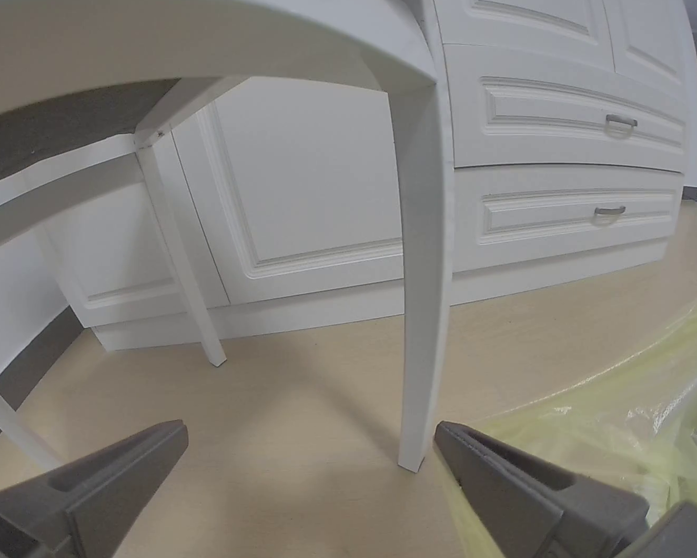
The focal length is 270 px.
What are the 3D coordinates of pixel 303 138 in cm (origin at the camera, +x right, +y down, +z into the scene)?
(-5.8, -19.7, 35.6)

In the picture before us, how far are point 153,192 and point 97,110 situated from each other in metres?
0.169

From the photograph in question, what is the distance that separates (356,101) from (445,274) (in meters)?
0.309

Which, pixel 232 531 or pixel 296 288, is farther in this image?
pixel 296 288

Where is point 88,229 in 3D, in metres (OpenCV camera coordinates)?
(-0.461, -0.098, 0.353)

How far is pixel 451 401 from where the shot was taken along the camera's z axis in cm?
34.8

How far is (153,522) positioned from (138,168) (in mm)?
454

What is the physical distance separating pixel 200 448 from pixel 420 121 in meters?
0.426

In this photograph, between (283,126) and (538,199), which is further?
(538,199)

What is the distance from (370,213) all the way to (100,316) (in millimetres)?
593

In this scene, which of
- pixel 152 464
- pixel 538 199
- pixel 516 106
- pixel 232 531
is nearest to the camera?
pixel 152 464

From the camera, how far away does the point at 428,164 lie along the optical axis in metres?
0.124

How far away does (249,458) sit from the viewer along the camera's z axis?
29.0cm

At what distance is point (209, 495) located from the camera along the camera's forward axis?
0.241 m

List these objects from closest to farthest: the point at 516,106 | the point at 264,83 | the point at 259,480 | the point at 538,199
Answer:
the point at 259,480, the point at 264,83, the point at 516,106, the point at 538,199

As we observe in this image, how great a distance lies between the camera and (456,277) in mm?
502

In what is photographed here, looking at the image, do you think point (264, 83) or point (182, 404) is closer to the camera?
point (264, 83)

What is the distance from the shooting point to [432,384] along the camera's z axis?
7.53 inches

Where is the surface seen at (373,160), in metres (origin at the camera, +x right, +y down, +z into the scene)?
(0.039, -0.172, 0.382)

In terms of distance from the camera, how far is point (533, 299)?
0.517m

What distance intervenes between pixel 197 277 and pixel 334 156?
30.6 centimetres

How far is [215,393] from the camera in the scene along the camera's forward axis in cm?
39.1

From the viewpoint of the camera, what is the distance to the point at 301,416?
1.139 feet
